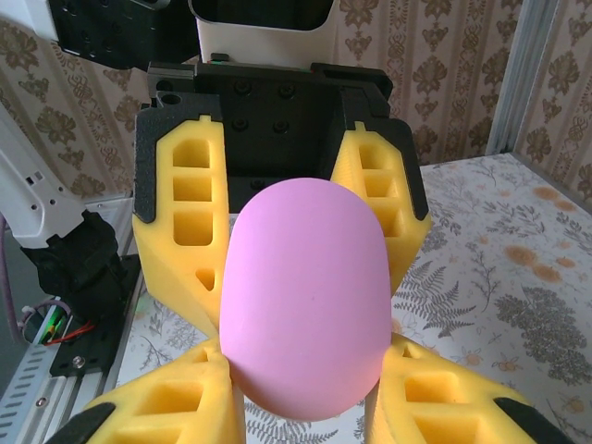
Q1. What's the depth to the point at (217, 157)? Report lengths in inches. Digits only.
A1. 4.2

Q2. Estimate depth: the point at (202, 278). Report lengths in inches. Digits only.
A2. 3.8

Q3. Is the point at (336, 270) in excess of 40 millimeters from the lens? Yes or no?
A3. Yes

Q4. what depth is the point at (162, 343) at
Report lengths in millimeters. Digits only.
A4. 450

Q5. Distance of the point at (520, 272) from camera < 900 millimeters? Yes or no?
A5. Yes

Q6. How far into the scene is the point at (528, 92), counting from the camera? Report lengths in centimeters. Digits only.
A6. 70.5

